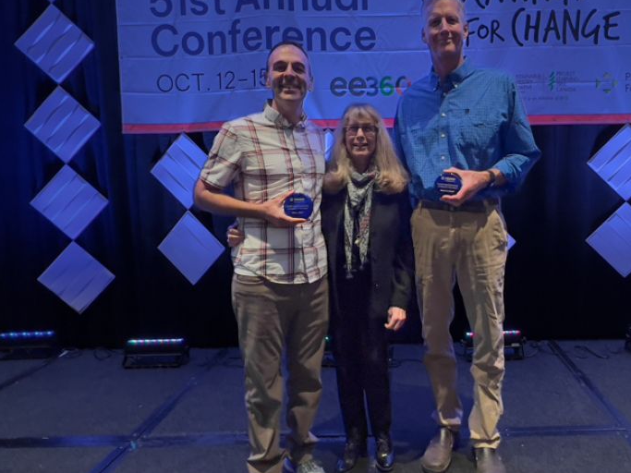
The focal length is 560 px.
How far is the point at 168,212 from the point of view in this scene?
3.39 metres

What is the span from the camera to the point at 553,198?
304 centimetres

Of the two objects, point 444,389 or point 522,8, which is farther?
point 522,8

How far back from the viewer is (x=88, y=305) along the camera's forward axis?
3.53 m

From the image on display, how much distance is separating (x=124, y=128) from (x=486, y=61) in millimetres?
2023

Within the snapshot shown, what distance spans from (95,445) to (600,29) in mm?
3091

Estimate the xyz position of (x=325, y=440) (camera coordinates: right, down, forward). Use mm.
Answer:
(50, 793, 2235)

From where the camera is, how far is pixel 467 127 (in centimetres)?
176

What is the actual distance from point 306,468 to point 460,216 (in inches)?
38.2

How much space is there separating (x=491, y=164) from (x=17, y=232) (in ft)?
9.43

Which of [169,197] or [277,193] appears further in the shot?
[169,197]

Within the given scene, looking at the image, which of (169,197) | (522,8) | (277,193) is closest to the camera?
(277,193)

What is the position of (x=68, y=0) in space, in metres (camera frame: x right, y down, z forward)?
(-1.35, -1.32, 3.35)

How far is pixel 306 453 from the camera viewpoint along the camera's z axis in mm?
1920

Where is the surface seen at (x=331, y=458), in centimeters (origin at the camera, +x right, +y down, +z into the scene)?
(7, 81, 209)

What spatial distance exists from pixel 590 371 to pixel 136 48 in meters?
2.95

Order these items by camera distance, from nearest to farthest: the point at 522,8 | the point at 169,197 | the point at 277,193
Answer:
the point at 277,193 → the point at 522,8 → the point at 169,197

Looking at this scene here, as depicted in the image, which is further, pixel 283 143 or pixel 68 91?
pixel 68 91

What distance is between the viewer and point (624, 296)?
120 inches

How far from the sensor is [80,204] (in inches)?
136

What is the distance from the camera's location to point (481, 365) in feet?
6.04

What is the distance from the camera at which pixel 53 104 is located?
342 cm

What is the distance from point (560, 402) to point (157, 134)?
99.4 inches
